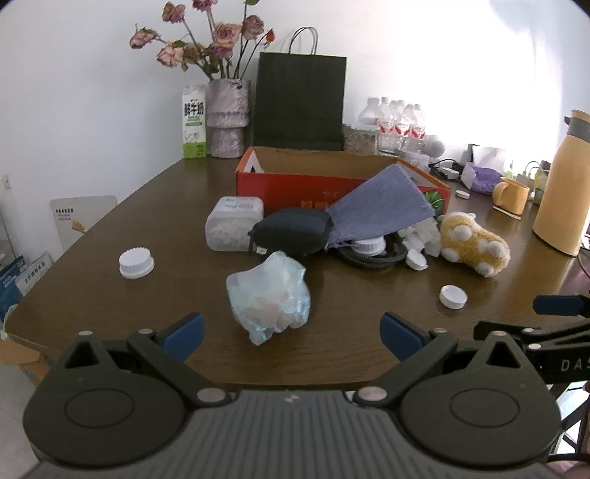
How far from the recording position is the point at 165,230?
0.36 meters

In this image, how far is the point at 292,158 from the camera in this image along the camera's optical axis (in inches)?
22.69

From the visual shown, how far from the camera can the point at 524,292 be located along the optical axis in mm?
271

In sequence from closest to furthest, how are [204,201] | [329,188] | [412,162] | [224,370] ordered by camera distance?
[224,370]
[329,188]
[204,201]
[412,162]

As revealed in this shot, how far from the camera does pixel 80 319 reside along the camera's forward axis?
19.9cm

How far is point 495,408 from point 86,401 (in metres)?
0.10

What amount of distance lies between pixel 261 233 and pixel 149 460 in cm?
22.6

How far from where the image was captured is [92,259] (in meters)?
0.29

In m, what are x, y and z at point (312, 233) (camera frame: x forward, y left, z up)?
(0.260, -0.018, 0.013)

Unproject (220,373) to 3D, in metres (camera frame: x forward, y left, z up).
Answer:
(0.178, 0.052, -0.091)

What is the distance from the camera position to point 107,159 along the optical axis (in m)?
0.86

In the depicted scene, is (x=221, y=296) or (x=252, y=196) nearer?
(x=221, y=296)

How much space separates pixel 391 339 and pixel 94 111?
3.877 ft

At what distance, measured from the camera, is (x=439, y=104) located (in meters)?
0.79

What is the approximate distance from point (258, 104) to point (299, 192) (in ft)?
1.57

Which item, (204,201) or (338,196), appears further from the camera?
(204,201)

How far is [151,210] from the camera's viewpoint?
16.72 inches

